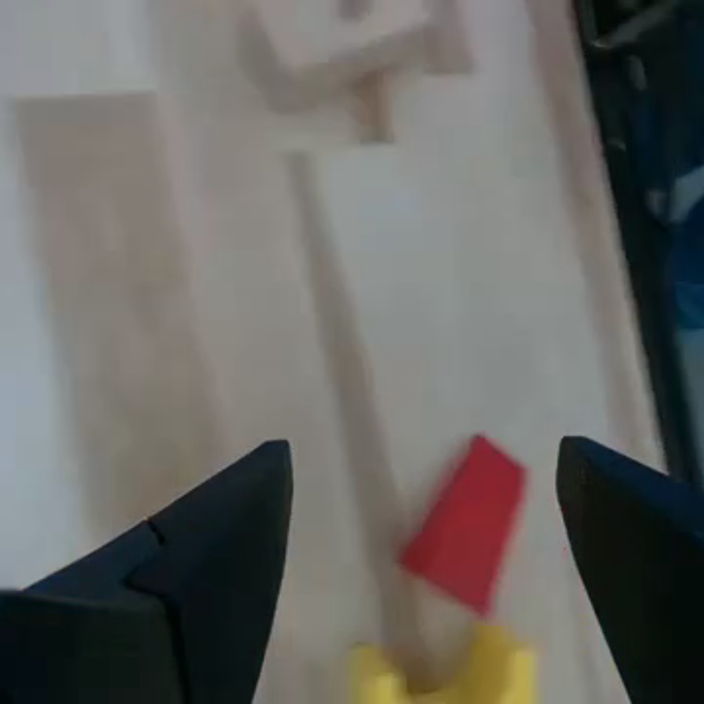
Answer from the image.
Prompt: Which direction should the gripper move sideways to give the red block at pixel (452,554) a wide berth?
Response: Left.

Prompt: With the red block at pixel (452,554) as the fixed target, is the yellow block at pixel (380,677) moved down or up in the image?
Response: Up.

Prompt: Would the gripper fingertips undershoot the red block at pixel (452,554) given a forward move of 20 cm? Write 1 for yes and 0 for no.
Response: 0

